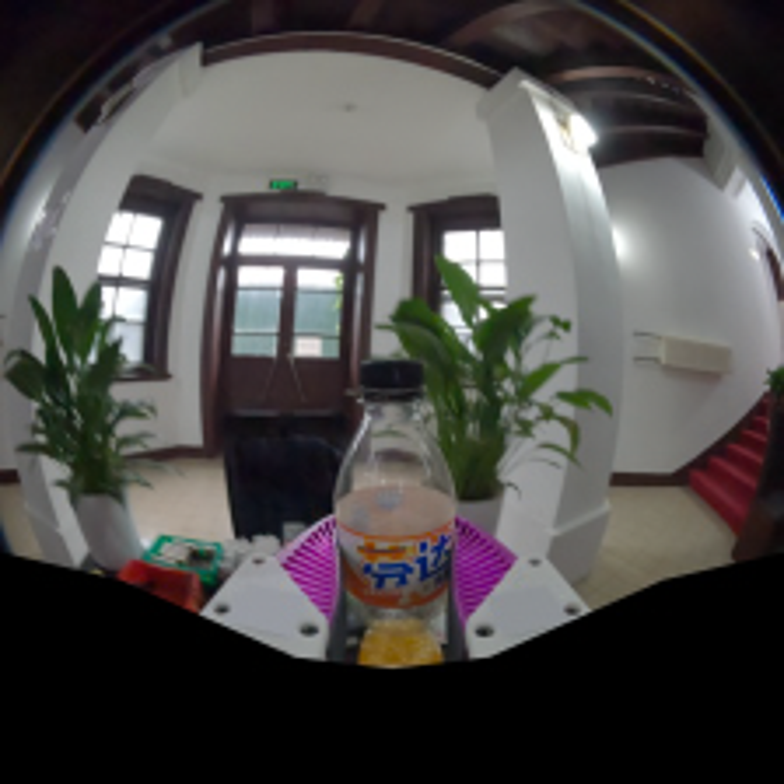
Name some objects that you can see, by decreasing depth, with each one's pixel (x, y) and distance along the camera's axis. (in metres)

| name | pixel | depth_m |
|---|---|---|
| brown wooden door | [285, 344] | 3.458 |
| black chair | [271, 481] | 0.836 |
| green potted plant | [484, 390] | 0.540 |
| green box | [208, 572] | 0.345 |

